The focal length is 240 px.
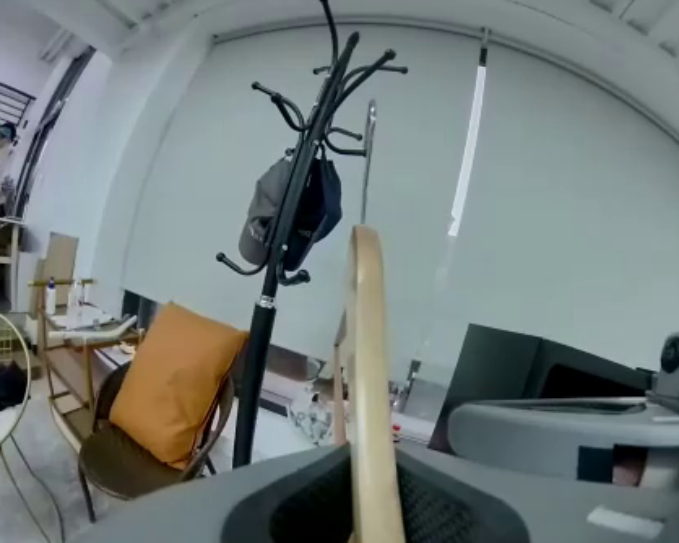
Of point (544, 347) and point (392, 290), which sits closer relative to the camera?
point (544, 347)

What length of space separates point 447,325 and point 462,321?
0.194 ft

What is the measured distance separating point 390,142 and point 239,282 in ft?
2.868

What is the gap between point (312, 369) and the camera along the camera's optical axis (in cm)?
122.1

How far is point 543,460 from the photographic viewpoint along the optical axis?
0.052m

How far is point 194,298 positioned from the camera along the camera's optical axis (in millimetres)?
1119

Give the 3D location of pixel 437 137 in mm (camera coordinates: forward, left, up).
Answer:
(965, -395, 582)

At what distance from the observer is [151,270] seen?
1223mm

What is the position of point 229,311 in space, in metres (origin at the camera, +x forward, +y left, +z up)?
(1.056, 0.493, -0.164)

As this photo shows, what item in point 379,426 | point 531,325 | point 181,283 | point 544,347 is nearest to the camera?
point 379,426

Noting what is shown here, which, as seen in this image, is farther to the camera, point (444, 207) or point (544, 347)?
point (444, 207)

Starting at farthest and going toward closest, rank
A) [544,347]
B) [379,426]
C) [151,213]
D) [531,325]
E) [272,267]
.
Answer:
[151,213] > [531,325] > [272,267] > [544,347] > [379,426]

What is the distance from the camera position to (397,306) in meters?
0.894

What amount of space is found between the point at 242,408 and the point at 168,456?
413mm

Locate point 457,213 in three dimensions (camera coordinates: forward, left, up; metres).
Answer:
(0.899, -0.447, 0.238)

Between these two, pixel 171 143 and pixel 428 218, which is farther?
pixel 171 143

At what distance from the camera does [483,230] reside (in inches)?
34.09

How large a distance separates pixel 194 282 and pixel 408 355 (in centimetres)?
104.5

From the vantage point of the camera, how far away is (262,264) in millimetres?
541

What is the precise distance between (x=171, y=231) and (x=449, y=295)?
1.387 metres

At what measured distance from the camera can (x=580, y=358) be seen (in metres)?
0.272

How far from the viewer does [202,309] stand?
3.596 ft

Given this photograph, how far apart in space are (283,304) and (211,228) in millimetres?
544
